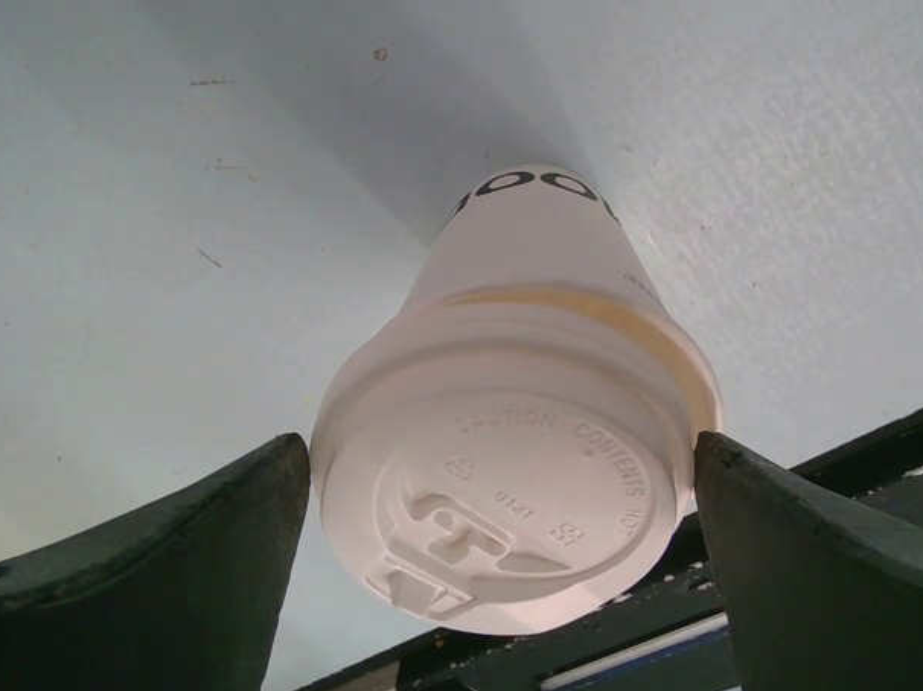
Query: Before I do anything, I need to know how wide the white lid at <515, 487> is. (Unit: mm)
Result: 79 mm
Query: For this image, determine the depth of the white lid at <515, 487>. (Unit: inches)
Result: 5.3 in
